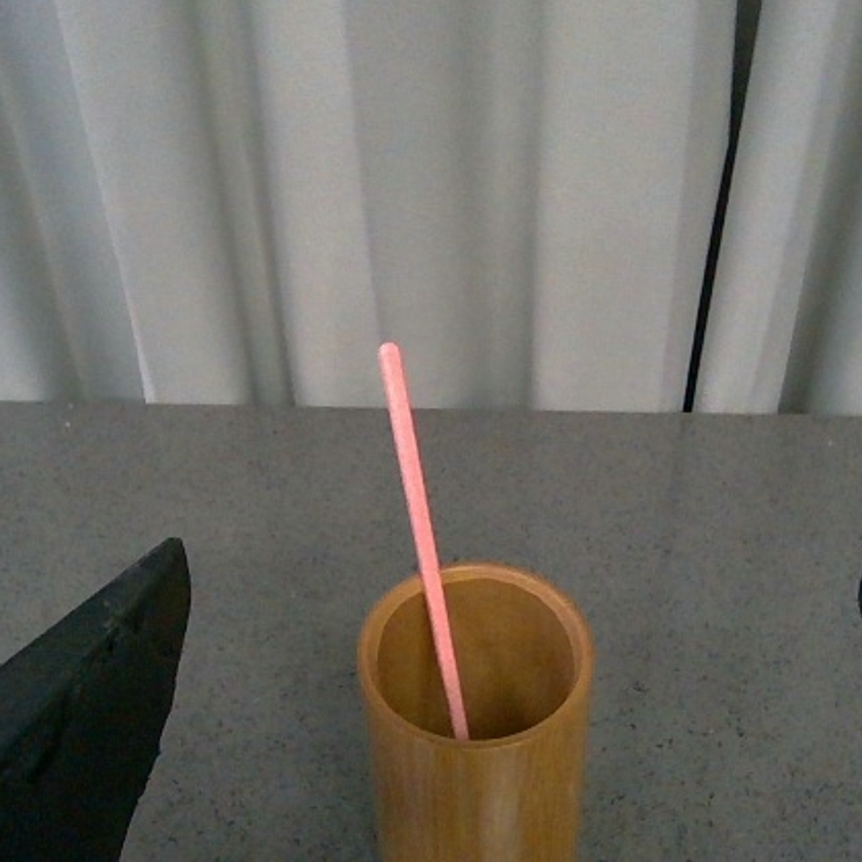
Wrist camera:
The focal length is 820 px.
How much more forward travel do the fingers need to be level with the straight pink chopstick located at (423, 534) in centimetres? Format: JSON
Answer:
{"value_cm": 16.0}
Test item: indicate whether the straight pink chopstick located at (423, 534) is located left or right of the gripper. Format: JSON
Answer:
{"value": "left"}
